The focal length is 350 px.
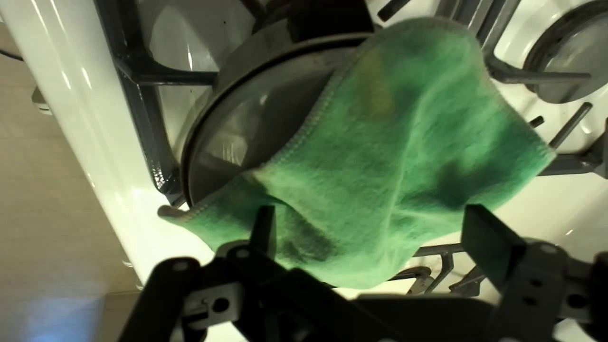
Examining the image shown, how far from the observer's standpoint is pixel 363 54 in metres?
0.127

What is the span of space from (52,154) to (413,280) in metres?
1.423

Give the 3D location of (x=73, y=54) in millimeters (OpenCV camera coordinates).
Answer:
(-138, -70, 208)

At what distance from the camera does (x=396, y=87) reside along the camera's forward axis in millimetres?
128

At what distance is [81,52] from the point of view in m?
0.208

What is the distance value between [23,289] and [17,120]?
51.54 inches

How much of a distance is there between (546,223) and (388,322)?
1.670 ft

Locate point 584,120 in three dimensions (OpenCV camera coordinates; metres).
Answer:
(0.275, -0.052, 0.346)

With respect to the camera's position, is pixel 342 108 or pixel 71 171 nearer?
pixel 342 108

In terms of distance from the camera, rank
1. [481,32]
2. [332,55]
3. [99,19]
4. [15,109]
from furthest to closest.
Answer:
[15,109] > [481,32] > [99,19] > [332,55]

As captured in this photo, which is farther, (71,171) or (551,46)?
(71,171)

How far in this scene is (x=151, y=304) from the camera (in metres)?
0.090

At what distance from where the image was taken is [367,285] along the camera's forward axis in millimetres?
203

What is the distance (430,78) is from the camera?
0.129 metres

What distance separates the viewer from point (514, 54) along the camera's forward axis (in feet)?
0.933

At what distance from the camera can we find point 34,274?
6.212 feet

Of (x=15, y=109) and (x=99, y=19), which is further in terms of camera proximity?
(x=15, y=109)

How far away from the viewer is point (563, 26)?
265 millimetres

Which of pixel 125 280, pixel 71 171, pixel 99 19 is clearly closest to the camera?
pixel 99 19

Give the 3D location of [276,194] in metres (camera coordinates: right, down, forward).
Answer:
(-0.014, 0.010, 0.158)

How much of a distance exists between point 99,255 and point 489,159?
6.984 ft

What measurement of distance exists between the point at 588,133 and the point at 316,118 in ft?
1.208

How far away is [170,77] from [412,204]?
15.3cm
